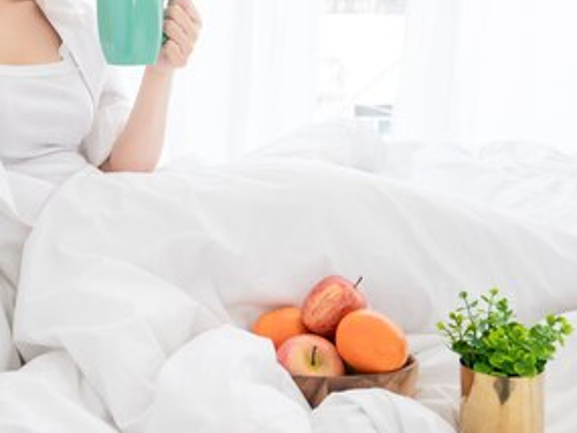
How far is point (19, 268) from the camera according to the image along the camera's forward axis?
955 mm

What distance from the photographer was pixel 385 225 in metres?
1.04

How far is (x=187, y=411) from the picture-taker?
680mm

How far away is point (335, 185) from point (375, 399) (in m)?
0.36

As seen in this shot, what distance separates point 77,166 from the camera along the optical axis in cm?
127

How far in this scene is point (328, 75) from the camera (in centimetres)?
330

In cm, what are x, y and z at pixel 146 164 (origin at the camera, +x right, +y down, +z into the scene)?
(-27, -10, 141)

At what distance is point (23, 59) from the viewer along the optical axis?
4.06 feet

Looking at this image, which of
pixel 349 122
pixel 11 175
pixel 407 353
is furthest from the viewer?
pixel 349 122

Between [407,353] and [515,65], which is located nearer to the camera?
[407,353]

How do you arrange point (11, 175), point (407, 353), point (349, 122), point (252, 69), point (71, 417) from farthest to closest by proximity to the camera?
1. point (252, 69)
2. point (349, 122)
3. point (11, 175)
4. point (407, 353)
5. point (71, 417)

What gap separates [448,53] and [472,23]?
145mm

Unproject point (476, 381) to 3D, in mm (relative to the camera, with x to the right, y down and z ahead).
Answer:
(180, 160, 792)

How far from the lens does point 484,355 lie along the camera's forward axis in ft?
2.62

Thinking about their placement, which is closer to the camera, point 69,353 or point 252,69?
point 69,353

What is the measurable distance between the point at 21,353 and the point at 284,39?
2189mm

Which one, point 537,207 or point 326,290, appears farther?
point 537,207

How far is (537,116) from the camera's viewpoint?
9.92 ft

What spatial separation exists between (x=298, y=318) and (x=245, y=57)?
204 cm

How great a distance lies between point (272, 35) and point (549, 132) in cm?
112

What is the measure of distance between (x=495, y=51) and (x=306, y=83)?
72cm

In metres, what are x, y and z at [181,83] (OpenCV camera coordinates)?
(-0.42, -0.51, 2.86)

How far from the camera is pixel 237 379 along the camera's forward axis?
0.72 meters
